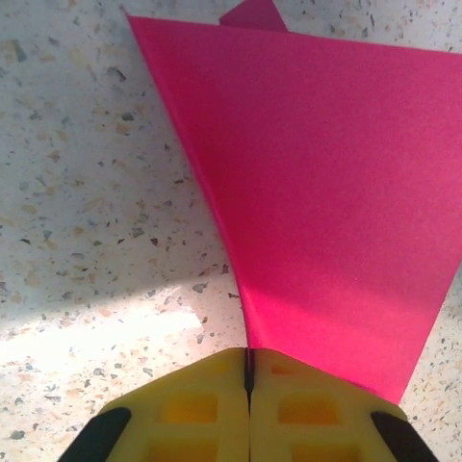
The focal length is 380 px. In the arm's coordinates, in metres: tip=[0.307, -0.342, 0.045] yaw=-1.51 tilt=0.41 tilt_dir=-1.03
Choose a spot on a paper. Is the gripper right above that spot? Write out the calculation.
Paper: at (342, 192)
Where the gripper would land: (215, 308)
Error right in the image ≈ 0.029 m
Error up in the image ≈ 0.040 m
Image right, in the arm's axes = (cos(yaw), sin(yaw)) = (cos(-1.51), sin(-1.51)) = (0.061, -0.998)
Image up, in the arm's axes = (-sin(yaw), cos(yaw)) = (0.998, 0.061)
Move = error right × image right + error up × image up = 0.029 × (0.061, -0.998) + 0.040 × (0.998, 0.061) = (0.042, -0.027) m
Goal = tip + move = (0.307, -0.342) + (0.042, -0.027) = (0.349, -0.369) m
Length of the move = √(0.042² + (-0.027)²) = 0.050 m
Lined up (within 0.02 m)? 0.050 ≥ 0.02, so no
